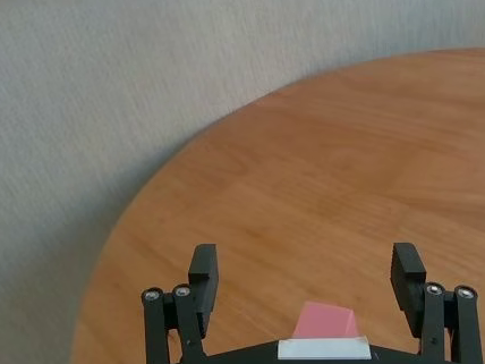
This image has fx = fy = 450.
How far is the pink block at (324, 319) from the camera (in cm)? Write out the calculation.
True size ≈ 3.3 cm
Endpoints: (298, 319), (355, 319)
Apparent size = 355 - 298 = 57 px
Distance from the camera = focal length * true size / apparent size = 450 * 3.3 / 57 = 26.1 cm
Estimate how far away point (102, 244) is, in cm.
53.4
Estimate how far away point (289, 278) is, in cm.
32.8
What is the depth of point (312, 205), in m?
0.389
